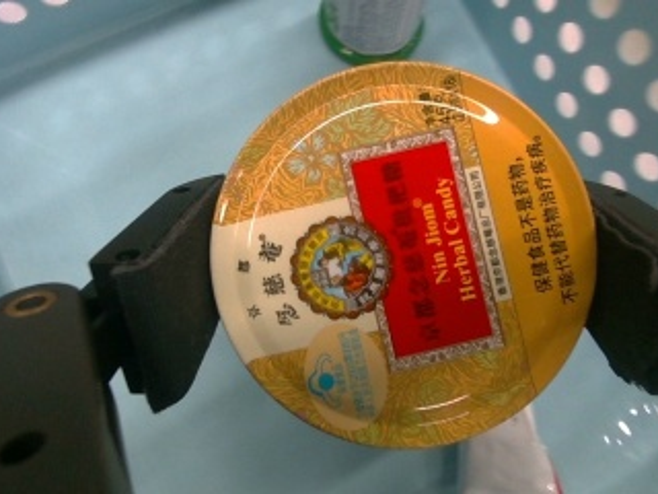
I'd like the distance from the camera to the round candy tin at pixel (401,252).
~7.3 cm.
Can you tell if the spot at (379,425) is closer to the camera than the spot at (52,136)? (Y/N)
Y.
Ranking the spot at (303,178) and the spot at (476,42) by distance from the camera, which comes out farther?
The spot at (476,42).
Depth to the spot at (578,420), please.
~14.5 cm.
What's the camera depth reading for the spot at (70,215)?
~15.9 cm.
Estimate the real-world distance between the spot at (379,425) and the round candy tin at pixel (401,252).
~2.9 cm.
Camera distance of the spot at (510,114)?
~7.2 cm.
